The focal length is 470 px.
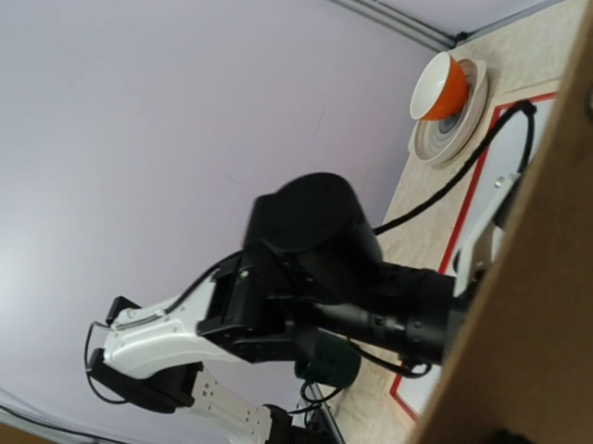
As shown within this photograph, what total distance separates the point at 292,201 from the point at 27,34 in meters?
0.798

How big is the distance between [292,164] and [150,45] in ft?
1.153

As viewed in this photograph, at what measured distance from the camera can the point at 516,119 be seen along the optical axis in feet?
1.850

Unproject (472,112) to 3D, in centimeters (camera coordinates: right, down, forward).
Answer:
(26.4, -16.1, 65.7)

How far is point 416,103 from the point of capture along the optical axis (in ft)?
2.491

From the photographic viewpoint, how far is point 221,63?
0.862m

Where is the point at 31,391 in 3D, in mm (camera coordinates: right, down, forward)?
(-536, 350, 870)

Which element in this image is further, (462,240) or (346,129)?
(346,129)

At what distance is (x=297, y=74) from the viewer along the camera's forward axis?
34.97 inches

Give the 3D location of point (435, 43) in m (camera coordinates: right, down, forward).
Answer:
(0.295, -0.368, 0.910)

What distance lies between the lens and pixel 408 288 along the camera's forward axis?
0.894ft

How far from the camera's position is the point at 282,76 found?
0.883 metres

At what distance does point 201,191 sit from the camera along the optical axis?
0.882 metres

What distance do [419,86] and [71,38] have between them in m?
0.639

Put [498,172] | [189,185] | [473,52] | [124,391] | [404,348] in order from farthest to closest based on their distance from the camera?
[189,185] > [473,52] > [498,172] > [124,391] > [404,348]

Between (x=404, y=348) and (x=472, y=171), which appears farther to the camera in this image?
(x=472, y=171)

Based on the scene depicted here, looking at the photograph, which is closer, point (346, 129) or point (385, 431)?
point (385, 431)

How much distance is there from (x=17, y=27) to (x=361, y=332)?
0.864m

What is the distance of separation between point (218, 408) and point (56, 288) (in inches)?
18.50

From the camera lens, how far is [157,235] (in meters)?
0.878

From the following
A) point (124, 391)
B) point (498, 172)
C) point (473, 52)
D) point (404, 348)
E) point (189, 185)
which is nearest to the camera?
point (404, 348)

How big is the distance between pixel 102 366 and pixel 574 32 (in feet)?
2.155

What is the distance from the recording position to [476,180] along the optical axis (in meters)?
0.613
